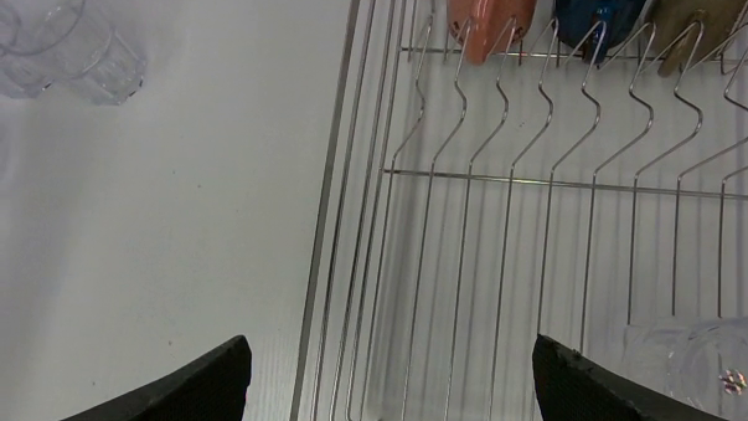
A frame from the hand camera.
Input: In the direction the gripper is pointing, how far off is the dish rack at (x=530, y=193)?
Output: 22.1 centimetres more.
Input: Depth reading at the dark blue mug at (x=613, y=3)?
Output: 32.5 centimetres from the camera.
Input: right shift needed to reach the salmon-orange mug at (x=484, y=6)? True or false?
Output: True
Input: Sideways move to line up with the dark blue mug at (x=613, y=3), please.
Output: 15.2 centimetres to the right, more or less.
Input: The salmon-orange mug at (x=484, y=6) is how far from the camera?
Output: 33.1 centimetres.
